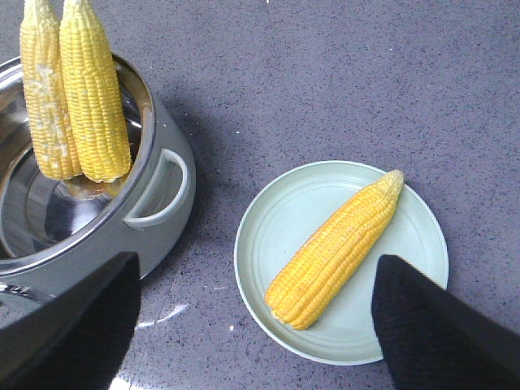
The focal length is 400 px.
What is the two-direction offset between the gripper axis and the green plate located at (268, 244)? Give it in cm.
1.2 to the right, 13.7 down
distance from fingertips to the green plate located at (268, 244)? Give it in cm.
29.4
